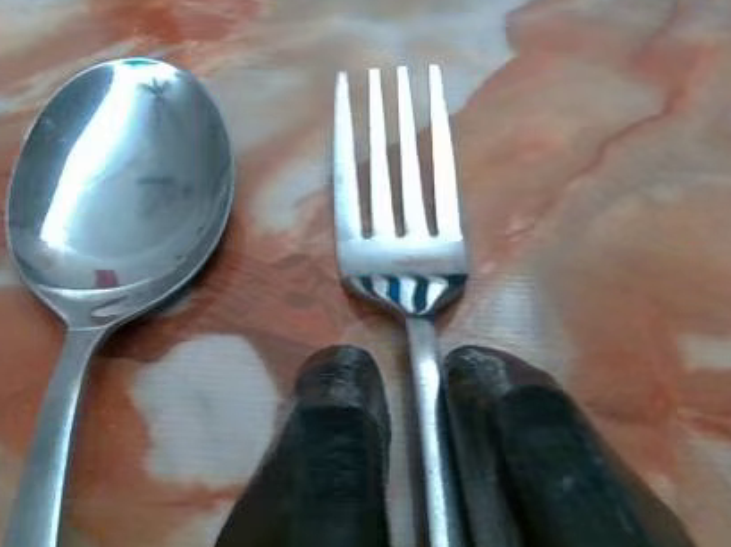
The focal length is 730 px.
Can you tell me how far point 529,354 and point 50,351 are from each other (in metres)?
0.078

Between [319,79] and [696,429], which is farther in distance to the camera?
[319,79]

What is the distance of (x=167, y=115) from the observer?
0.437 feet

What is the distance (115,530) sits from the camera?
0.094 m

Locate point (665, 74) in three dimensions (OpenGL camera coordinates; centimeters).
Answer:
(7.2, 4.7, -17.9)

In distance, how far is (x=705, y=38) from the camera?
19.2cm

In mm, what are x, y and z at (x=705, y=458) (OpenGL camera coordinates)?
(48, -26, -104)

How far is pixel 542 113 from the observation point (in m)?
0.165

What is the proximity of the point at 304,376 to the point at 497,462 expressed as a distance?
37 millimetres

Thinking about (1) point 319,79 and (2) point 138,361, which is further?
(1) point 319,79

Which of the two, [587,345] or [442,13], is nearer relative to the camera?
[587,345]

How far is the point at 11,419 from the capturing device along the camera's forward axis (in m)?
0.108

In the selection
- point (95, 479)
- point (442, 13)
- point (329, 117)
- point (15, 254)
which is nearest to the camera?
point (95, 479)

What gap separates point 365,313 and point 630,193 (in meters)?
0.062

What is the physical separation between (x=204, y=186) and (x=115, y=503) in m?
0.058

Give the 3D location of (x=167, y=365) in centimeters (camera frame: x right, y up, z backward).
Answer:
(-3.2, -1.5, -11.3)

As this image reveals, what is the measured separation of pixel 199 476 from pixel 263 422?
12 mm

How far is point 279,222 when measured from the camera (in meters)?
0.137

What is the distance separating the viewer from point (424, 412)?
0.353ft

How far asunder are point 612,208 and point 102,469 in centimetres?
10.3

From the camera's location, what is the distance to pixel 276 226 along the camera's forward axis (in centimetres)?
13.7

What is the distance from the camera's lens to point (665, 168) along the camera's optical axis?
5.98 inches

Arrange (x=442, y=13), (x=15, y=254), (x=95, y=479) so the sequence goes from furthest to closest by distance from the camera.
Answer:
(x=442, y=13) > (x=15, y=254) > (x=95, y=479)
